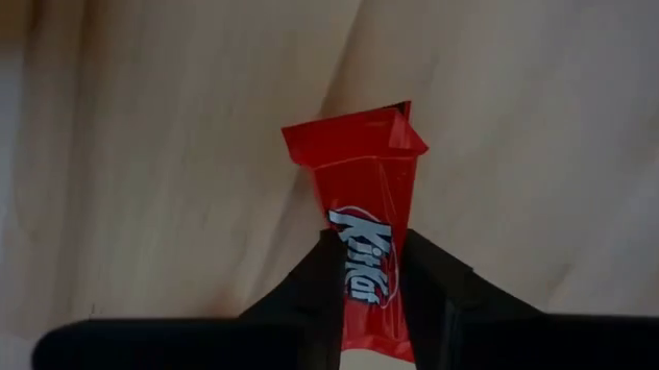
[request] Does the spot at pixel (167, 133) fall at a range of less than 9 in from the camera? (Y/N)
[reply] Y
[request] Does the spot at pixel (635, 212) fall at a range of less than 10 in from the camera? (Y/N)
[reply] Y
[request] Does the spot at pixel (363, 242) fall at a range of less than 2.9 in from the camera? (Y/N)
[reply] N
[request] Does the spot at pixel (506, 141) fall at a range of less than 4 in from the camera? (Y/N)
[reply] N
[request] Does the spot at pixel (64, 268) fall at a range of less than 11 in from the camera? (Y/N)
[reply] Y
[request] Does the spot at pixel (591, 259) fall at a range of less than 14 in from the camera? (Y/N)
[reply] Y
